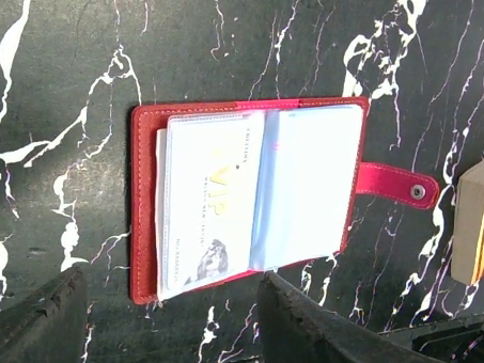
### Is the red card holder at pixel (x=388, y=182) at a distance of less than 20 inches from the tips of the gripper fingers?
yes

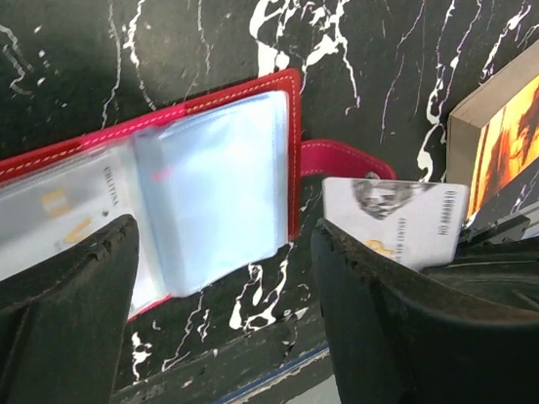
### Is the pale credit card at a distance of less than 1.3 inches from the tips of the gripper fingers?
no

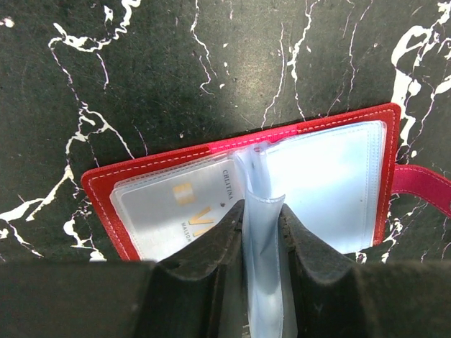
### Is the red card holder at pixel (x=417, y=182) at a distance of less than 2 inches from the tips of the gripper fingers?
no

